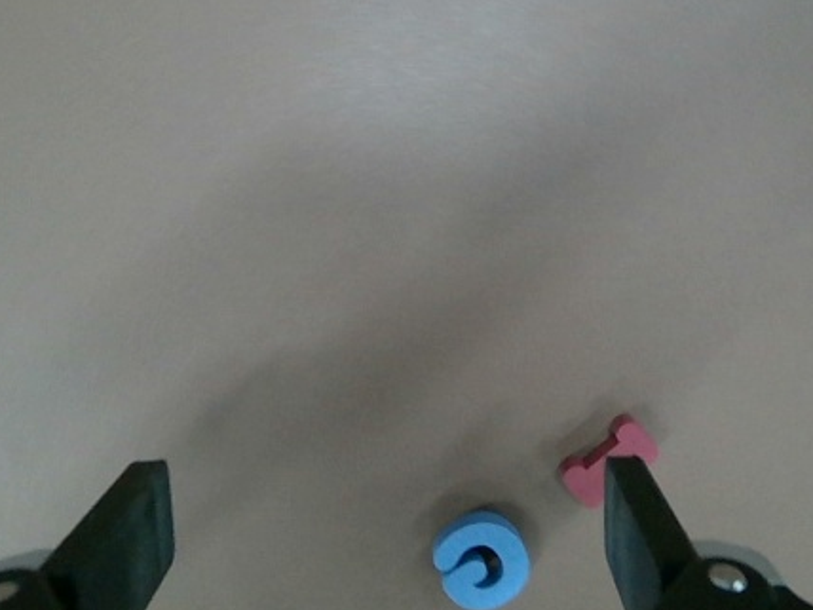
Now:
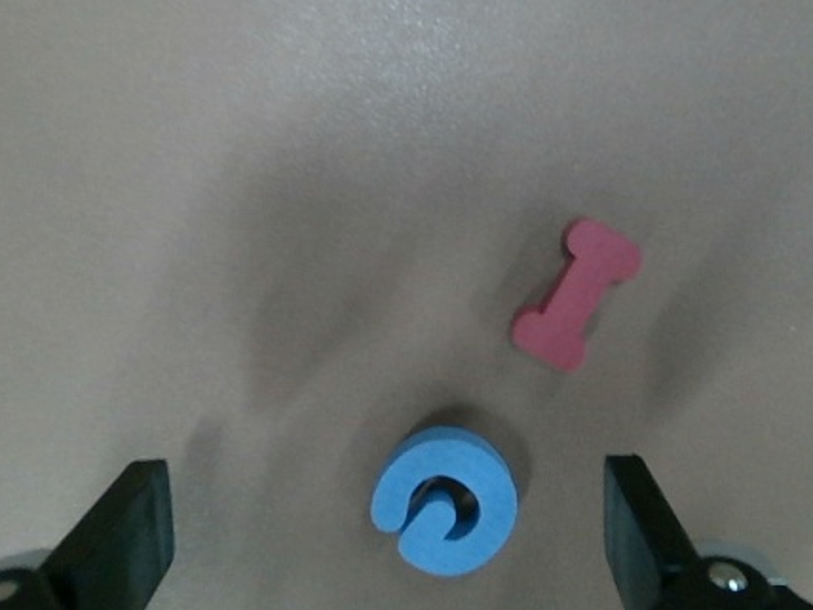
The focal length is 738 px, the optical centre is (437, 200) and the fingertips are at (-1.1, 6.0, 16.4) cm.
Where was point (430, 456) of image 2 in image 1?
[480, 531]
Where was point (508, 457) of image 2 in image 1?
[528, 540]
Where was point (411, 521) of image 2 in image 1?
[456, 569]
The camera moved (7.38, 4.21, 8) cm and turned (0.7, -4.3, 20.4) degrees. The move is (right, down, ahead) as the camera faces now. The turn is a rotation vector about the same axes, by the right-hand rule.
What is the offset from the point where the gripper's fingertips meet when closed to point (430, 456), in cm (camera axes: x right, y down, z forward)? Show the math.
Same point in image 1: (480, 531)
Lens distortion: small
Without the rotation = (480, 531) rotated by (-0.7, 4.3, -20.4) degrees = (652, 500)
Disparity in x = 652 - 430 = 222 px
Pixels from centre = 652 - 437 = 215 px
Depth = (focal length × move right - pixels from centre × move ahead) / disparity = (738 × 7.38 - 215 × 8) / 222 = (5446.44 - 1720) / 222 = 3726.44 / 222 = 16.8 cm
Right of the camera = (x - centre x) × depth / focal length = (430 - 437) × 16.8 / 738 = -0.2 cm
Down from the camera = (y - centre y) × depth / focal length = (456 - 200) × 16.8 / 738 = 5.8 cm
Offset = (right, down, depth) - fingertips = (-0.2, 5.8, 16.8) - (-1.1, 6.0, 16.4) = (0.9, -0.2, 0.4) cm
Between the fingers? yes
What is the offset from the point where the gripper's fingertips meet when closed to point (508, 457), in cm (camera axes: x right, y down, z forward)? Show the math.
Same point in image 1: (528, 540)
Lens distortion: small
Without the rotation = (528, 540) rotated by (-0.7, 4.3, -20.4) degrees = (702, 493)
Disparity in x = 702 - 508 = 194 px
Pixels from centre = 702 - 437 = 265 px
Depth = (focal length × move right - pixels from centre × move ahead) / disparity = (738 × 7.38 - 265 × 8) / 194 = (5446.44 - 2120) / 194 = 3326.44 / 194 = 17.1 cm
Right of the camera = (x - centre x) × depth / focal length = (508 - 437) × 17.1 / 738 = 1.6 cm
Down from the camera = (y - centre y) × depth / focal length = (457 - 200) × 17.1 / 738 = 6.0 cm
Offset = (right, down, depth) - fingertips = (1.6, 6.0, 17.1) - (-1.1, 6.0, 16.4) = (2.7, 0.0, 0.7) cm
Between the fingers? maybe
